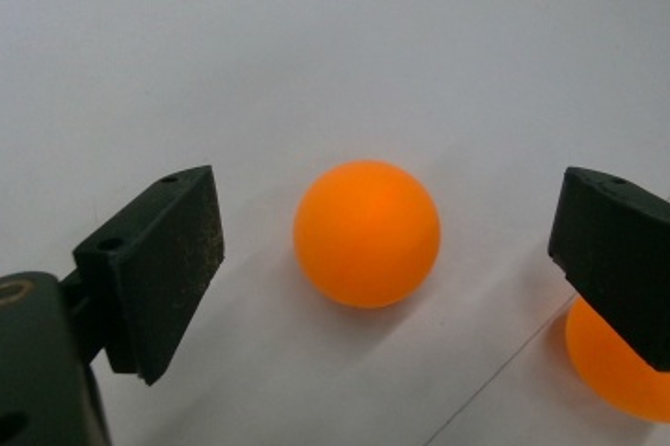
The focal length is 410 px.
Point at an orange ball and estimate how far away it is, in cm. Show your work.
Position in the image: (367, 225)
Endpoints: (367, 162), (367, 307)
Size in pixels = 307 - 162 = 145 px
Actual size ~ 3.7 cm
Distance = focal length * actual size / size in pixels = 410 * 3.7 / 145 = 10.5 cm
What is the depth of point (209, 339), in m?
0.114
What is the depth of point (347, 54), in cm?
15.9
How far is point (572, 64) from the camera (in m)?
0.173
